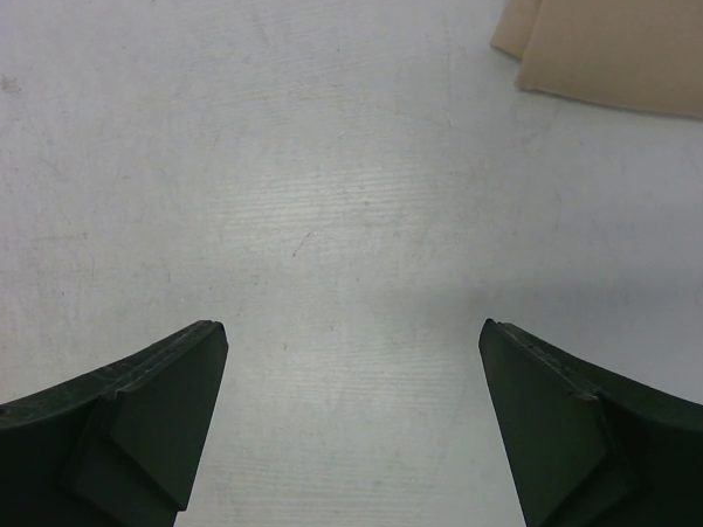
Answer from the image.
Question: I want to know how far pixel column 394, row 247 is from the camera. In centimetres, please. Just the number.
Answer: 31.4

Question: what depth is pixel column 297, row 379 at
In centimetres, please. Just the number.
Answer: 33.6

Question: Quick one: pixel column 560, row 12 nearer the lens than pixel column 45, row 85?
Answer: Yes.

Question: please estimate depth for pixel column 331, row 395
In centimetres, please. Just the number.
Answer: 33.2

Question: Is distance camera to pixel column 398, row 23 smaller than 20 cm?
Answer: No.

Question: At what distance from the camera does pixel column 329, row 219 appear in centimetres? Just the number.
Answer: 32.1

